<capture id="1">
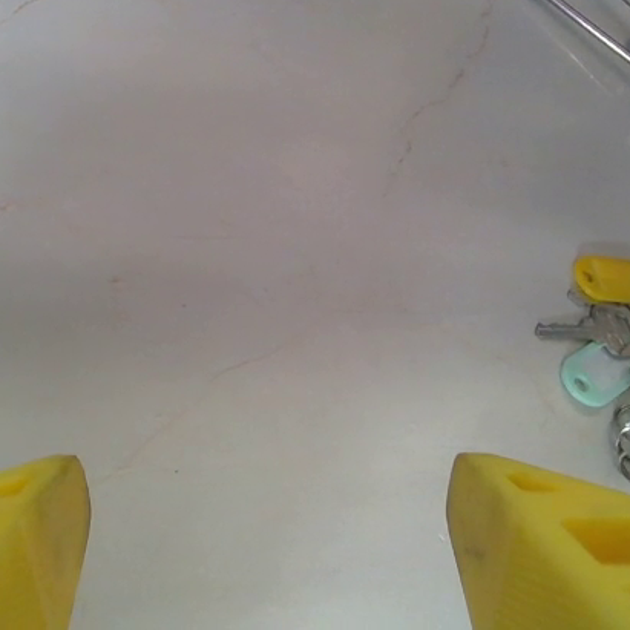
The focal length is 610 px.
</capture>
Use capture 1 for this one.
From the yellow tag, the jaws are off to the left as seen in the photo.
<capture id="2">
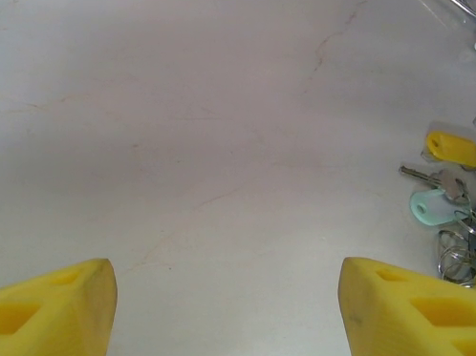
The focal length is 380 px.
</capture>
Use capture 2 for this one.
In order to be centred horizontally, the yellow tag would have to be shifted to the left.
